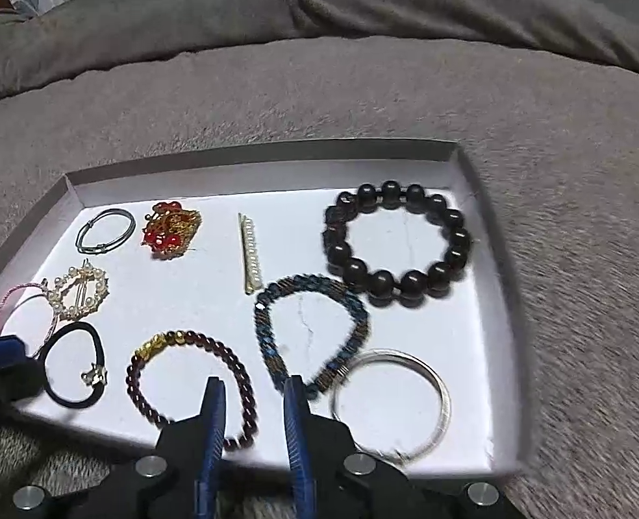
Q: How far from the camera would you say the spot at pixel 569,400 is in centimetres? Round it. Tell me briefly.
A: I'd estimate 14 cm.
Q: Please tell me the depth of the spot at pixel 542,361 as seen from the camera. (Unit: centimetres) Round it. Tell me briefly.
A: I'd estimate 16 cm.
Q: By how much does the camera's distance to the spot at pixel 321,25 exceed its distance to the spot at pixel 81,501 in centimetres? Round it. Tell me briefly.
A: Depth difference is 48 cm.
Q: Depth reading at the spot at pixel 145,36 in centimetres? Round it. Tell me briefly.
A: It's about 60 cm away.
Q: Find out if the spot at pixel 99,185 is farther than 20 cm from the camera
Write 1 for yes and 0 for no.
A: 1
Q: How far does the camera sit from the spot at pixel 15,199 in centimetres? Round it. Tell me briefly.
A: Estimated at 33 cm.
